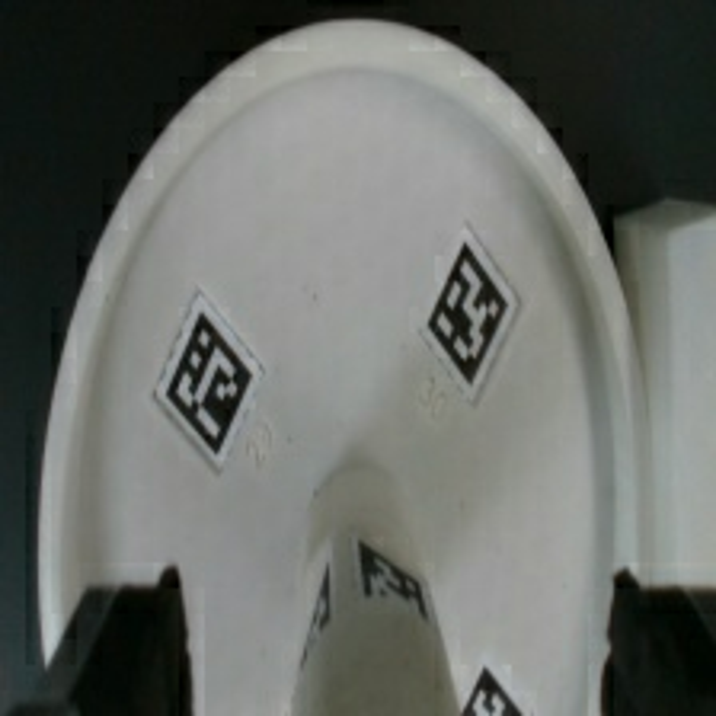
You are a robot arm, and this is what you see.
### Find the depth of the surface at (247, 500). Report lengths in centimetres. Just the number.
17.6

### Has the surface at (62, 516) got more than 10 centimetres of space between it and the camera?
Yes

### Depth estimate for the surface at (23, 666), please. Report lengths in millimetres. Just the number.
178

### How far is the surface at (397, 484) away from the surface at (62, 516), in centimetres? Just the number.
10.8

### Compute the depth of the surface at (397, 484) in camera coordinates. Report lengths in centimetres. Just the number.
17.9

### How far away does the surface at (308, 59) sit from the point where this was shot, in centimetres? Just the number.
15.0

